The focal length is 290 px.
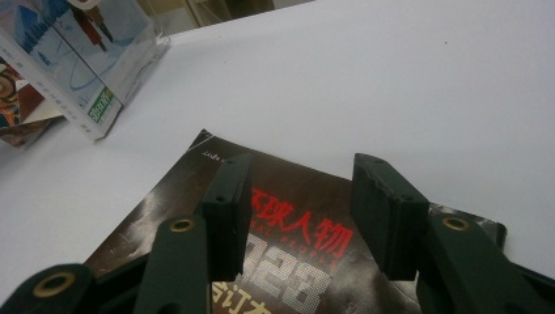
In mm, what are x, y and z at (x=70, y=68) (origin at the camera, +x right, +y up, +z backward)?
(-195, 83, -265)

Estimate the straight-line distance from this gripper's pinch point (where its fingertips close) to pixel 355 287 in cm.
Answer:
6.6

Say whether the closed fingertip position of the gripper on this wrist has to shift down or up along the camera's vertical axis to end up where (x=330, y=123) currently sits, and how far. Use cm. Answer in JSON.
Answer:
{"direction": "up", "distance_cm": 3.2}

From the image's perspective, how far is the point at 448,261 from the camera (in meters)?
0.058

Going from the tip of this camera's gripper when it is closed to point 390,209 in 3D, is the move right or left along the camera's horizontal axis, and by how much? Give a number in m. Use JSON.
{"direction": "right", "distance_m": 0.020}

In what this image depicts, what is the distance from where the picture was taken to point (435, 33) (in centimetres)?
24.7

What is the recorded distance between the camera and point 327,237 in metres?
0.155

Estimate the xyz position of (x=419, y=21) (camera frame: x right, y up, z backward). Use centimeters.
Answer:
(13.3, 12.7, -26.5)

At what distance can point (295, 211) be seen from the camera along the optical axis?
17.1 centimetres

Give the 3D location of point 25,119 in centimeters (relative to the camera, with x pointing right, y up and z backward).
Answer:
(-29.5, 4.4, -33.1)

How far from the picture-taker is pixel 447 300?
0.200 feet

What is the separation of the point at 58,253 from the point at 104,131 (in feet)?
0.428

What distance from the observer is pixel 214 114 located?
26.6 cm

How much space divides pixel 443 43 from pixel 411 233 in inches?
8.79

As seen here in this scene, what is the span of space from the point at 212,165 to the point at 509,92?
0.686 feet

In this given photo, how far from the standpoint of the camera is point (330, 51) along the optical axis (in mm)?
275

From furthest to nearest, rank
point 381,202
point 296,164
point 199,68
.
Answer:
point 199,68, point 296,164, point 381,202

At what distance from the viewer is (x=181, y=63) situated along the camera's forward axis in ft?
1.166

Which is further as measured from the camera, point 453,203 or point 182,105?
point 182,105

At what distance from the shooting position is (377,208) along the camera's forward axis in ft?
0.267

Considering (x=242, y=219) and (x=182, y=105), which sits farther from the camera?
(x=182, y=105)

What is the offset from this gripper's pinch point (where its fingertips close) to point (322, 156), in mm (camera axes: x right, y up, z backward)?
(22, 7, -84)

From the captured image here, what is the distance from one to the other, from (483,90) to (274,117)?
0.493 ft

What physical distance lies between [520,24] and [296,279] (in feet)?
0.849

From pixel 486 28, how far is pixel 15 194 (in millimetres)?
456

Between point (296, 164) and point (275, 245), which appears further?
point (296, 164)

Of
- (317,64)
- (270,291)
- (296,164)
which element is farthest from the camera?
(317,64)
